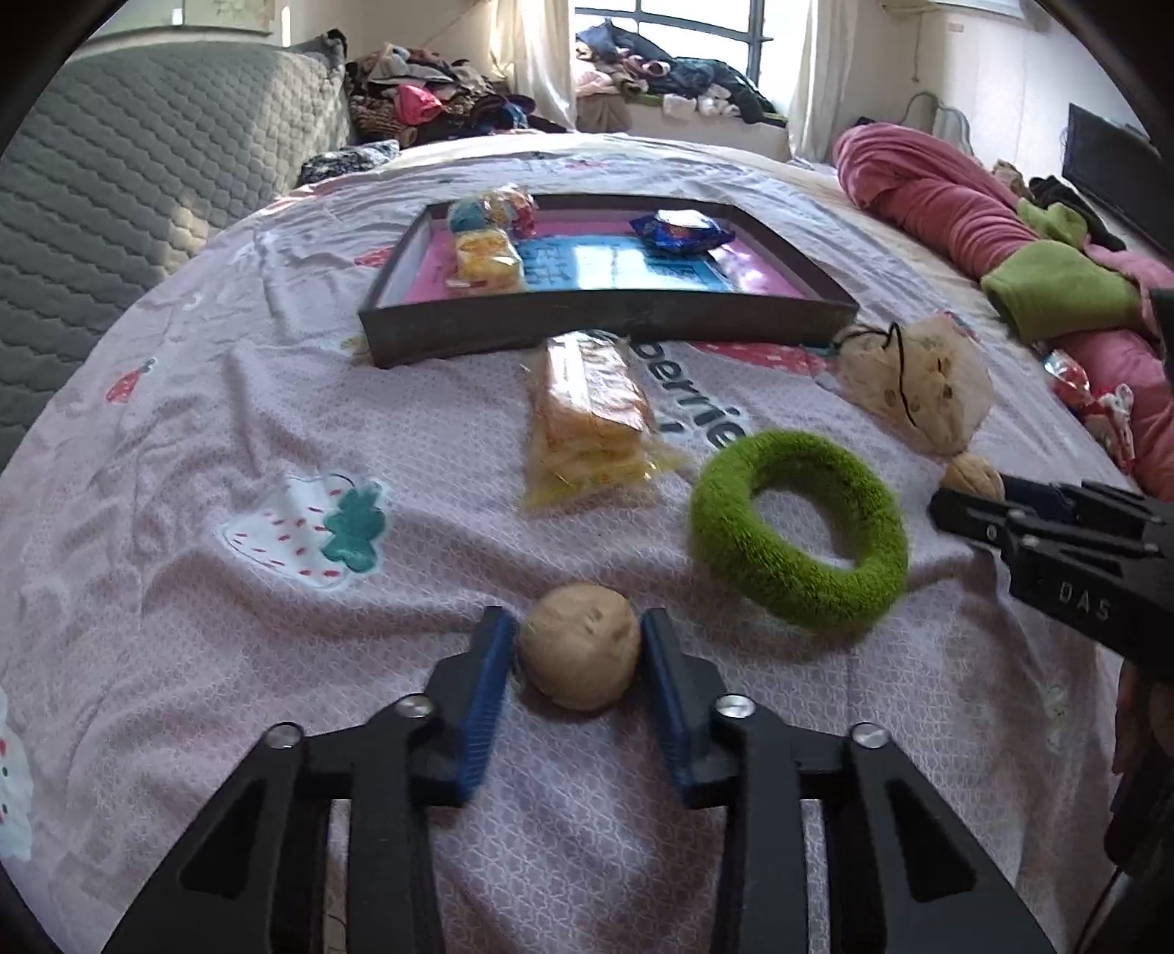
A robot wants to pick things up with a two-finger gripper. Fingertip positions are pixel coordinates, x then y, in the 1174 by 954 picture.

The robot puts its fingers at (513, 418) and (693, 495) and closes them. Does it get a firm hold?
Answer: No

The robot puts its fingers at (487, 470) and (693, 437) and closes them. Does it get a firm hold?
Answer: Yes

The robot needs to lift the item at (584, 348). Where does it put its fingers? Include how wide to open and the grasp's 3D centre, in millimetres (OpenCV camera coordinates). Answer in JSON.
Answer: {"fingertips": [[506, 418], [658, 404]], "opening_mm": 63, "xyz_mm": [2, -37, 181]}

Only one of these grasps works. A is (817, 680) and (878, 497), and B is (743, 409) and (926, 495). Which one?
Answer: A

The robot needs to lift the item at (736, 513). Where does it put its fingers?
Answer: [[670, 492], [905, 621]]

